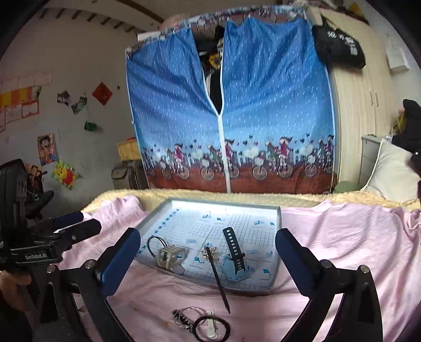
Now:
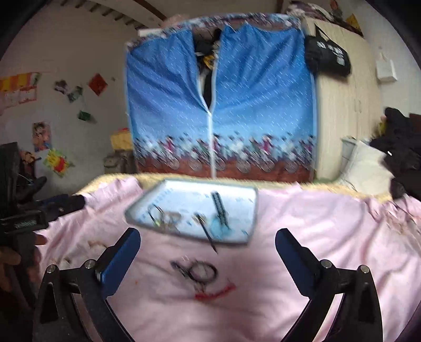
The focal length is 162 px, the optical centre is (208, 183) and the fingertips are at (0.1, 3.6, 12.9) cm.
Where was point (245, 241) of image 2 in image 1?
[267, 288]
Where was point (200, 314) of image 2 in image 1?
out of view
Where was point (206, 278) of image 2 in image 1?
[215, 338]
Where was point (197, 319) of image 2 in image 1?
out of view
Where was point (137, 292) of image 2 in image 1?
out of view
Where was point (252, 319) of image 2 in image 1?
out of view
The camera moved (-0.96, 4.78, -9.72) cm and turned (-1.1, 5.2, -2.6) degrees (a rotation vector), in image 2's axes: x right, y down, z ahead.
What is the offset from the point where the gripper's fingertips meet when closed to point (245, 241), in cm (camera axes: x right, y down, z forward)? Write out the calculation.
In image 1: (267, 288)
Lens distortion: too large to triangulate
Estimated depth ≈ 31.0 cm
Right of the camera ≈ 7.6 cm
Down from the camera ≈ 12.0 cm
From the fingertips = (right, down, depth) - fingertips = (7.6, 12.0, 31.0) - (0.1, 3.6, 12.9) = (7.5, 8.4, 18.1) cm
Between the fingers? no
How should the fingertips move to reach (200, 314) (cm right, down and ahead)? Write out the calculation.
In image 1: out of view, so can't triangulate
Estimated depth ≈ 18.2 cm
Right of the camera ≈ -1.1 cm
Down from the camera ≈ 19.5 cm
From the fingertips = (right, down, depth) - fingertips = (-1.1, 19.5, 18.2) - (0.1, 3.6, 12.9) = (-1.2, 15.9, 5.3) cm
Between the fingers? no
